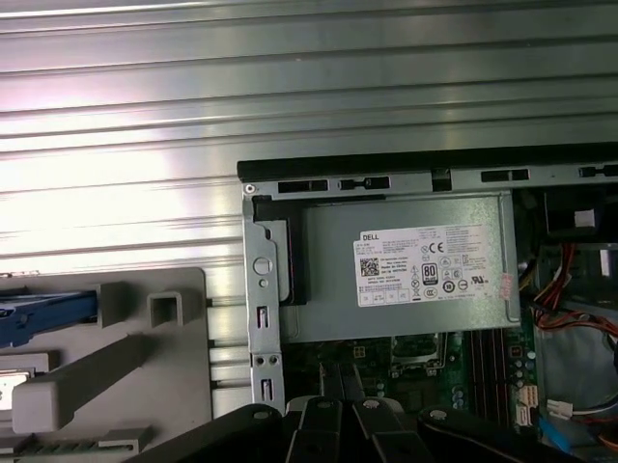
- Depth order question: does the ribbed aluminium counter at [290, 87] come after the spot at [494, 176] going away from the camera?
- yep
- what is distance of the pale grey moulded fixture at [145, 357] to the camera
- 0.362 meters
- How far does the camera sit from the spot at [212, 42]?
- 0.380 meters
- From where this photo was taken, how far away is the spot at [322, 89]?
- 0.380 meters
